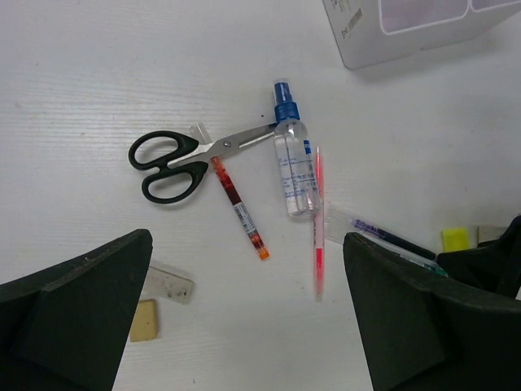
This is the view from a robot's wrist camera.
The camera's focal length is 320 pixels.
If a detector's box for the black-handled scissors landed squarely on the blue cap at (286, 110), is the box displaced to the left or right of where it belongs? right
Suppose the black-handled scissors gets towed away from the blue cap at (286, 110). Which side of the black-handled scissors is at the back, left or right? right
